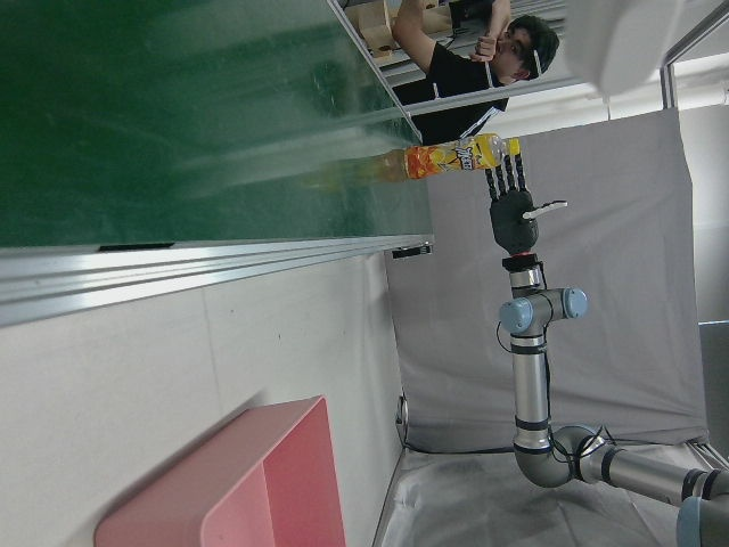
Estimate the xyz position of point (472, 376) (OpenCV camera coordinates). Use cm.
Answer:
(35.1, 34.4, 174.3)

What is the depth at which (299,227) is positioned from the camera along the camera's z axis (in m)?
0.370

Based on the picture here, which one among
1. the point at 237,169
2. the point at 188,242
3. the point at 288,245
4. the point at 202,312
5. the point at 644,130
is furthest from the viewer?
the point at 644,130

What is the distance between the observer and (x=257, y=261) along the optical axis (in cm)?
30.1

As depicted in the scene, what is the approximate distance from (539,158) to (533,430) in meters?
0.839

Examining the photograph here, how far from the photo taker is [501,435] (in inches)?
66.97

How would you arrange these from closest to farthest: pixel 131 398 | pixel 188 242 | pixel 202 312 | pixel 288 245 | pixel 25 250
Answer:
pixel 25 250 < pixel 188 242 < pixel 288 245 < pixel 131 398 < pixel 202 312

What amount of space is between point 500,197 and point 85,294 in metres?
1.281

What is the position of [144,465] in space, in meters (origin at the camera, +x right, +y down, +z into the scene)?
(-0.207, 0.179, 0.488)

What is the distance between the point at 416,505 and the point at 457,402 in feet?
1.485

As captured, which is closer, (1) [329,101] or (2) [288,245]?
(2) [288,245]

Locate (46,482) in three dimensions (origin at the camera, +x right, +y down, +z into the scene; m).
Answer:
(-0.234, 0.153, 0.382)

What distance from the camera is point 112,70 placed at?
0.615 feet

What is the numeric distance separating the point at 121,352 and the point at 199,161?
30.2 centimetres

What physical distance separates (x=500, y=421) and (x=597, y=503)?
1.402ft

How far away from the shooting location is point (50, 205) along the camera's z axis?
15.6cm

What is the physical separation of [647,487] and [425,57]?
1470 millimetres

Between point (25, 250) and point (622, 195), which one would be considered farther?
point (622, 195)

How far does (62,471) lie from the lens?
398 mm

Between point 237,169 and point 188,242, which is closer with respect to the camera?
point 188,242

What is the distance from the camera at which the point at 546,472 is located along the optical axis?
1242 mm

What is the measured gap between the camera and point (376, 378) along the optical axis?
1.438 metres

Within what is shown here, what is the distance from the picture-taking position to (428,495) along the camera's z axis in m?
1.428
